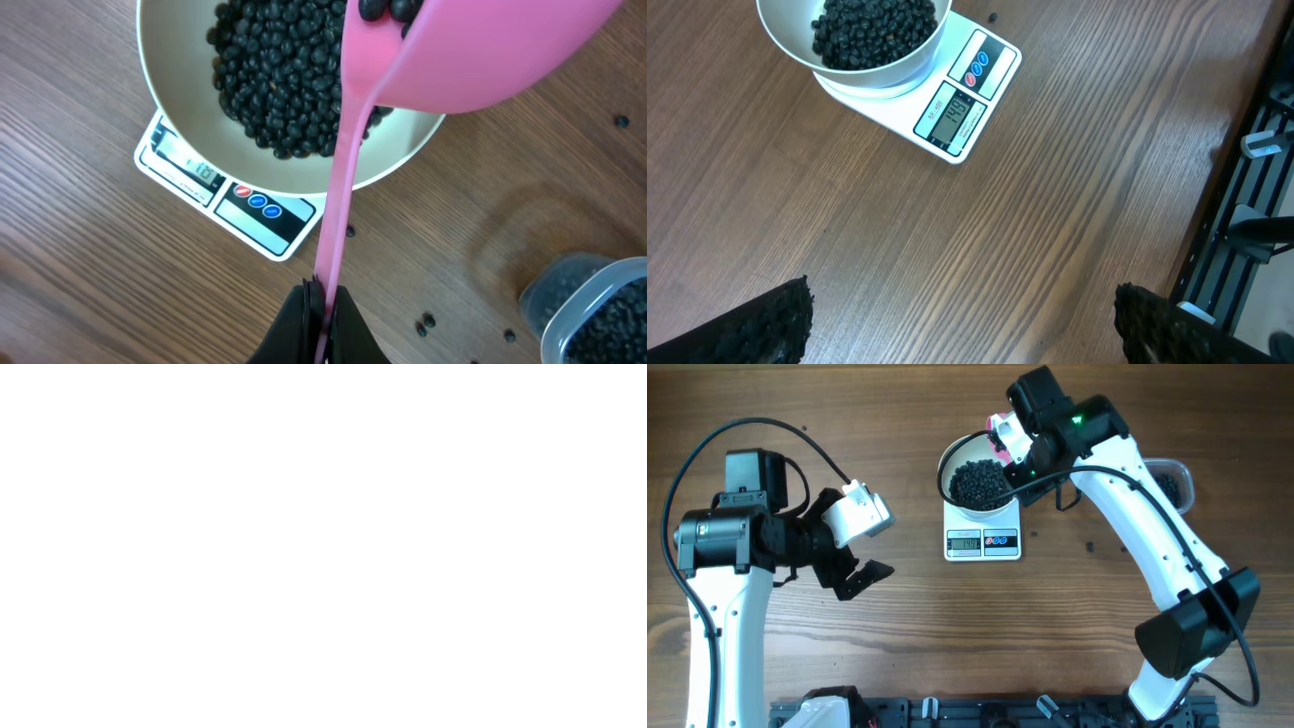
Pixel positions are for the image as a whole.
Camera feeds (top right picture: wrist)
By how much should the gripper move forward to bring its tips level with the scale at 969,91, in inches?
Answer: About 11.5 inches, forward only.
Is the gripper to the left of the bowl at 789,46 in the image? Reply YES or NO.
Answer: NO
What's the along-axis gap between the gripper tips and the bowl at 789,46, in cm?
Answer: About 22.8 centimeters.
